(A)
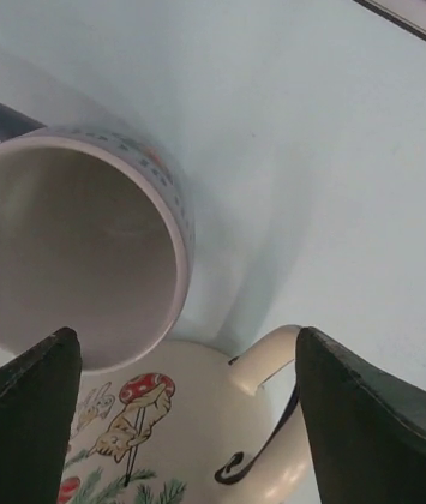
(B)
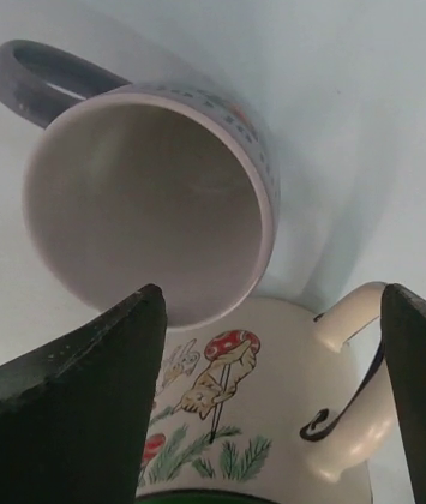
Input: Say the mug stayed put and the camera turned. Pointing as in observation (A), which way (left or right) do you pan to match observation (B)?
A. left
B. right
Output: A.
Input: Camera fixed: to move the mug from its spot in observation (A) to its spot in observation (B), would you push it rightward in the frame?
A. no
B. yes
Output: B.
